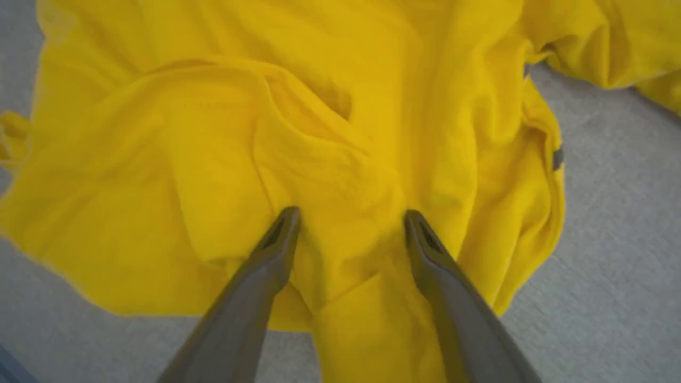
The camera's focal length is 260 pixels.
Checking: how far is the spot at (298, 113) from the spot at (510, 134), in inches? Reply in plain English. From the spot at (298, 113) to the spot at (510, 134) it is 3.2 in.
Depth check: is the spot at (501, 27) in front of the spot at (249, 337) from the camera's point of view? no
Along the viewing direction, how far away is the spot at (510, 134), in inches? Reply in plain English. The spot at (510, 134) appears at a camera distance of 3.9 in.
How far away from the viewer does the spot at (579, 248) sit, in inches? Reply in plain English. From where the picture was taken, the spot at (579, 248) is about 4.3 in away.
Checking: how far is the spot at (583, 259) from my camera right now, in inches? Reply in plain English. The spot at (583, 259) is at a depth of 4.2 in.
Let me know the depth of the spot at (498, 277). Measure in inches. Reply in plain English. The distance from the camera to the spot at (498, 277) is 3.7 in.
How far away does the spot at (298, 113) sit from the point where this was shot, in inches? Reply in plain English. Relative to the camera, the spot at (298, 113) sits at a depth of 4.0 in.
